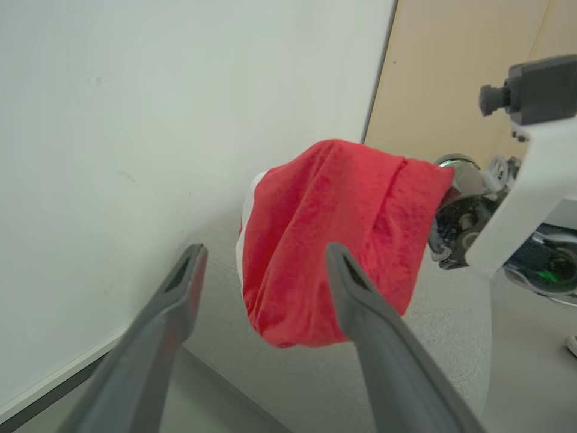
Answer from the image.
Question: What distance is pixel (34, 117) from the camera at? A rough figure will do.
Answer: 39 centimeters

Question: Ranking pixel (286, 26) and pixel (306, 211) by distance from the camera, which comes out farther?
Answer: Pixel (286, 26)

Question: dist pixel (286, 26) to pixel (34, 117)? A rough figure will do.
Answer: 67 centimeters

